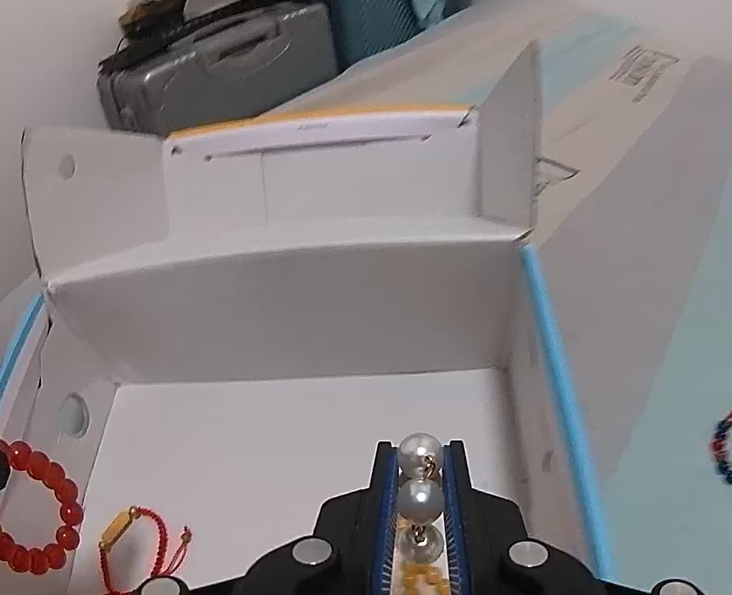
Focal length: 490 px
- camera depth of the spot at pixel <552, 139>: 614 mm.
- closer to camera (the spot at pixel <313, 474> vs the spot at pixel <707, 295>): The spot at pixel <313, 474>.
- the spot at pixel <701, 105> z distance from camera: 675 mm.
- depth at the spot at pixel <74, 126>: 830 mm.
